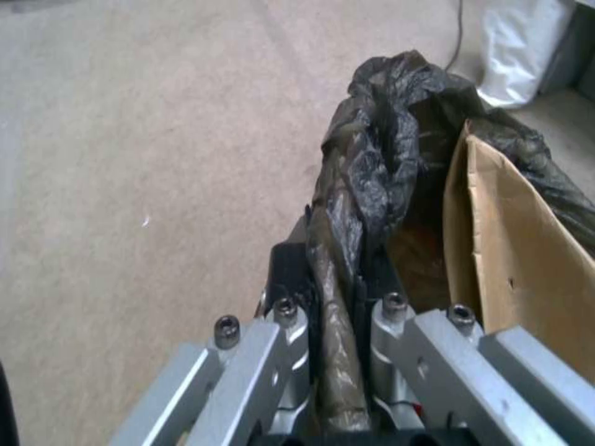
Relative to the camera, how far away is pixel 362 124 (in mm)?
136

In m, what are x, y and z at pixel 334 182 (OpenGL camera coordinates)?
(0.015, 0.013, -0.124)

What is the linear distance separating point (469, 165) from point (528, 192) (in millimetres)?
29

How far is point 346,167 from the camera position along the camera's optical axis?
0.410ft

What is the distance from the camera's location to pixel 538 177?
15.7cm

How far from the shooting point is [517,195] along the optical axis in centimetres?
15.5

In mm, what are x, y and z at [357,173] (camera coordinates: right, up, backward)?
(25, 16, -124)

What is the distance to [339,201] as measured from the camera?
0.12 m

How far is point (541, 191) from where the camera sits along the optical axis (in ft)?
0.51

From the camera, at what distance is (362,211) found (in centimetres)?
11.8

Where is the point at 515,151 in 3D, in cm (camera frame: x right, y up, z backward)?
(11.6, 2.9, -15.9)

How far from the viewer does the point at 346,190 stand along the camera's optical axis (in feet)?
0.40

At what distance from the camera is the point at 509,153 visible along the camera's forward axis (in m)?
0.16
